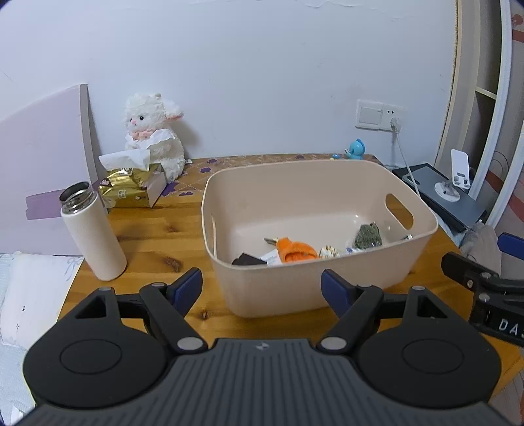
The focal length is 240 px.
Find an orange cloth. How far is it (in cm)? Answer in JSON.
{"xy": [290, 250], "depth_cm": 33.9}
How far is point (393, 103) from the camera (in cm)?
63.6
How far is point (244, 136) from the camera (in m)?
0.67
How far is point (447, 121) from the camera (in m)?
0.66
